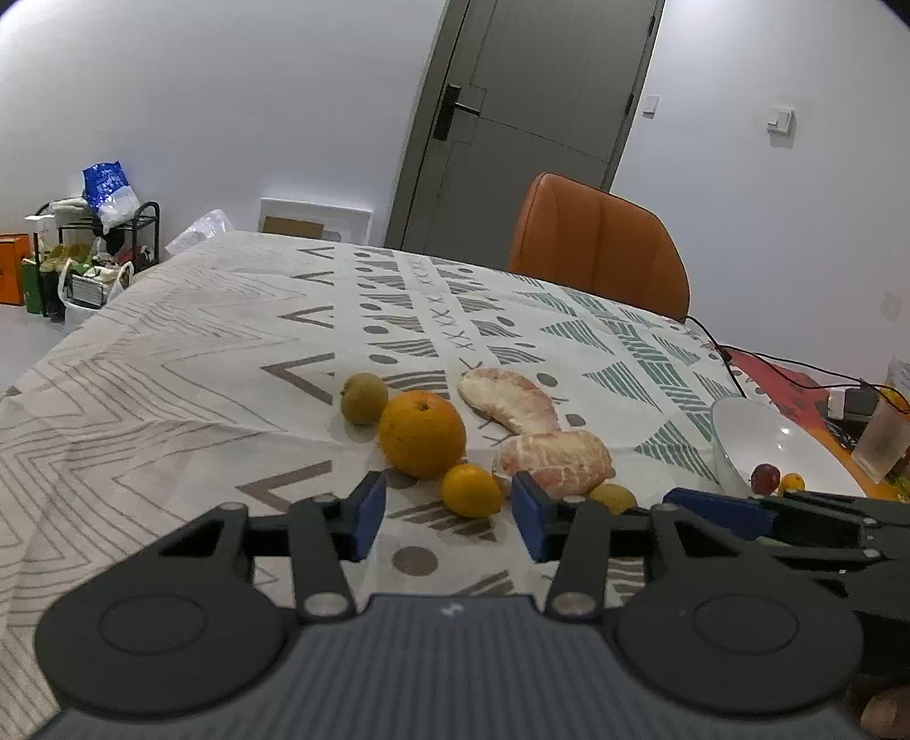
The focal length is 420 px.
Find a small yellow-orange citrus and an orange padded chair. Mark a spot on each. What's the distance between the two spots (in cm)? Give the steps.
Small yellow-orange citrus: pixel (471, 489), depth ≈ 17.5 cm
Orange padded chair: pixel (598, 244), depth ≈ 82.1 cm
Gap in the image plane ≈ 44.6 cm
Depth gap = 82.1 - 17.5 = 64.6 cm
Distance = √(gap in the image plane² + depth gap²) = √(44.6² + 64.6²) = 78.5 cm
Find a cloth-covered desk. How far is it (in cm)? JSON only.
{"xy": [170, 353], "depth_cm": 21.4}
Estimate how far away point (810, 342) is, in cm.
74.0
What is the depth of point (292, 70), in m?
1.18
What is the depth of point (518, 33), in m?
1.22
